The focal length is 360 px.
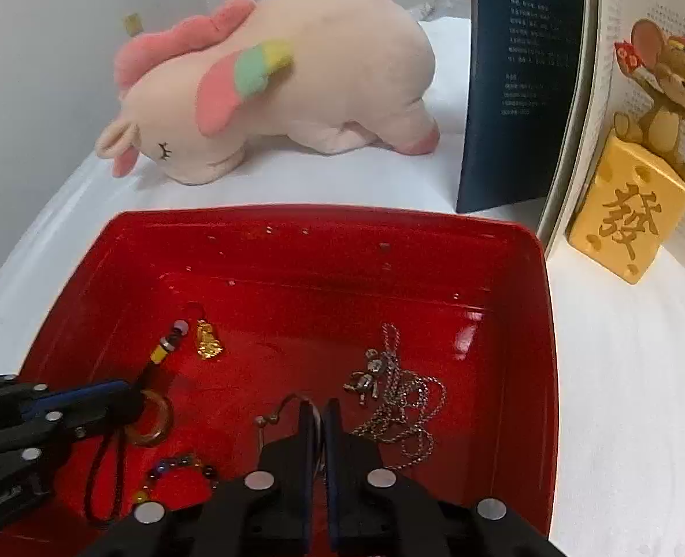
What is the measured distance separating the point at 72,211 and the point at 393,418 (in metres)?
0.46

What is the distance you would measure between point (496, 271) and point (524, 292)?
2.4 centimetres

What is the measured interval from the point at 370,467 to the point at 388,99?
254 mm

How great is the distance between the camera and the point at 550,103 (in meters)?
0.18

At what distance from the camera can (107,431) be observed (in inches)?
4.62

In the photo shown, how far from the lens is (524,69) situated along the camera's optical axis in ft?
0.52

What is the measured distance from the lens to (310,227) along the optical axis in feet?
0.58

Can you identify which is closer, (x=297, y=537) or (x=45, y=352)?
(x=297, y=537)

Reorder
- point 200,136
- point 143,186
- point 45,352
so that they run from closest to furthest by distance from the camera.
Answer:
point 45,352
point 200,136
point 143,186

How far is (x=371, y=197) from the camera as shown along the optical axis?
0.880 feet

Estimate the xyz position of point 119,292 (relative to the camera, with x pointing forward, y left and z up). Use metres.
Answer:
(0.210, 0.153, -0.006)

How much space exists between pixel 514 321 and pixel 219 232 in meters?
0.16

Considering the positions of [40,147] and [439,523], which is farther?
[40,147]

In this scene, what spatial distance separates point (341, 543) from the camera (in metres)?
0.06

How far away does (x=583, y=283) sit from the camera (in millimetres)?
197

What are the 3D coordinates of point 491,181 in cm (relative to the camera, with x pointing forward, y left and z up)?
(22.4, -10.3, 6.8)

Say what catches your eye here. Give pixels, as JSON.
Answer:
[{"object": "silver chain", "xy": [399, 394]}]

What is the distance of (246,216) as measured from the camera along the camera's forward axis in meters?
0.18
